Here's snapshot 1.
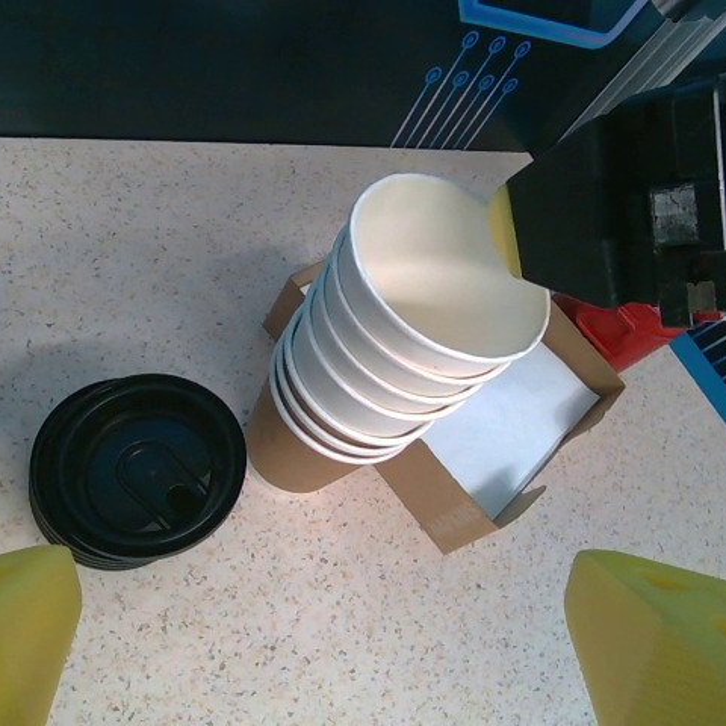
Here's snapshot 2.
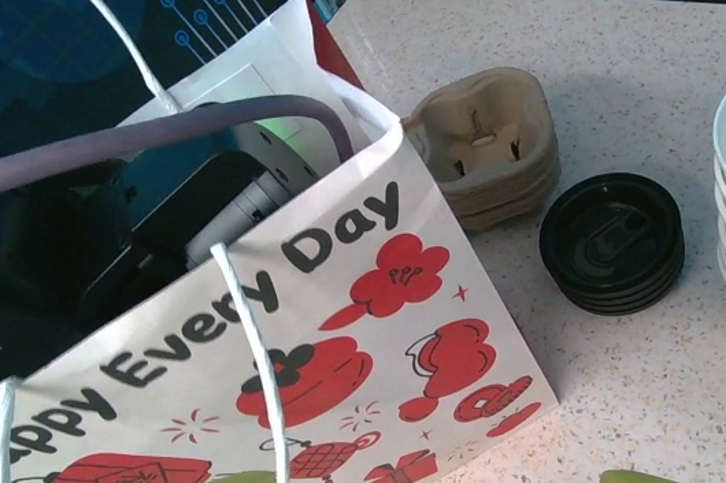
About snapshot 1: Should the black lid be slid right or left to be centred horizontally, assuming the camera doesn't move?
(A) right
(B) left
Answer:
A
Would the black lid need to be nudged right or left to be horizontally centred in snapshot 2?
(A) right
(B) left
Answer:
B
